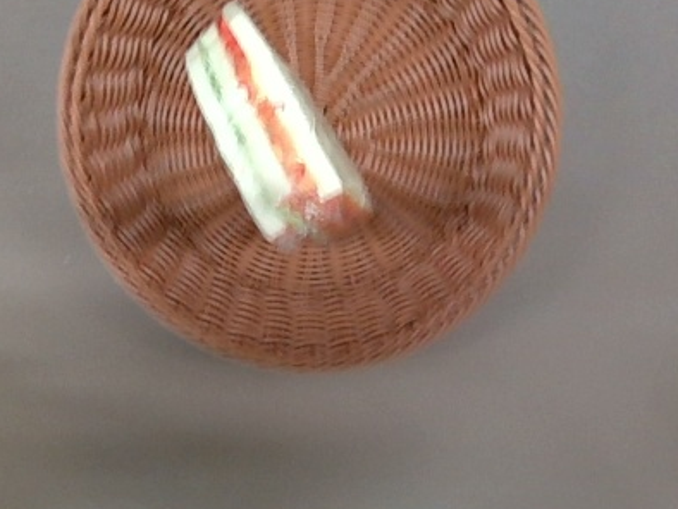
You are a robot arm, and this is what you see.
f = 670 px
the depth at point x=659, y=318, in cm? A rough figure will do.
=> I'd say 49 centimeters.
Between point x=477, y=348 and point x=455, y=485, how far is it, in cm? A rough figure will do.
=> roughly 12 centimeters
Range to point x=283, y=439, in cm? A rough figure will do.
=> 51 centimeters.
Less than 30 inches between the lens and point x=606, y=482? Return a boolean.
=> true
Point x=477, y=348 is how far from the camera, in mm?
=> Approximately 492 millimeters.
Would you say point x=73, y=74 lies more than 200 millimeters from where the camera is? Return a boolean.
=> true
